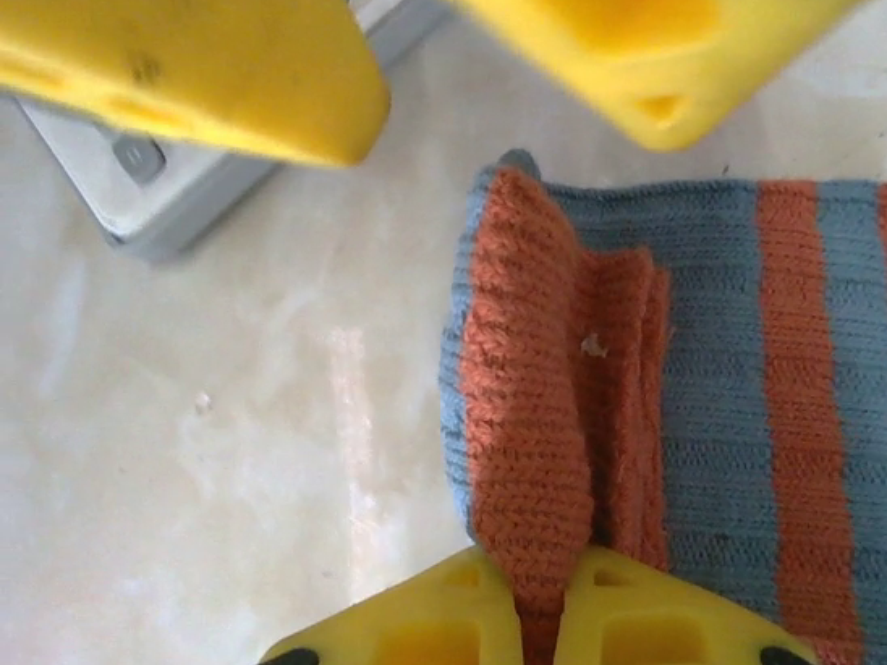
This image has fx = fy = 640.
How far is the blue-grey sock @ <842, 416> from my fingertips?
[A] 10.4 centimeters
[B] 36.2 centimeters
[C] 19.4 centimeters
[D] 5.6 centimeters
D
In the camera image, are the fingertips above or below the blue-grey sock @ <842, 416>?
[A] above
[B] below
B
